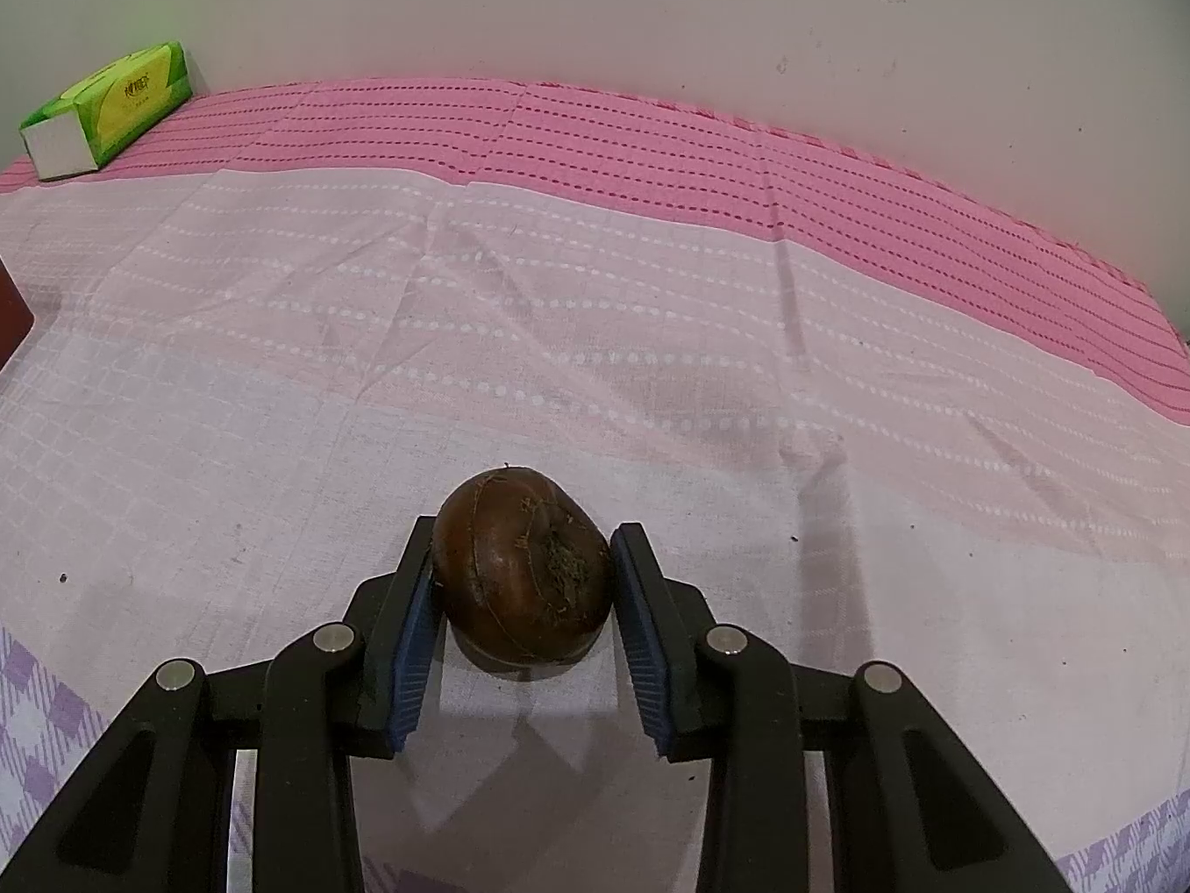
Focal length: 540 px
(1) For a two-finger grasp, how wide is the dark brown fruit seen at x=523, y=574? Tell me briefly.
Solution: Just about 3.4 cm.
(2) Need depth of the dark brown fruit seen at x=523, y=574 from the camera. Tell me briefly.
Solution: Approximately 9.4 cm.
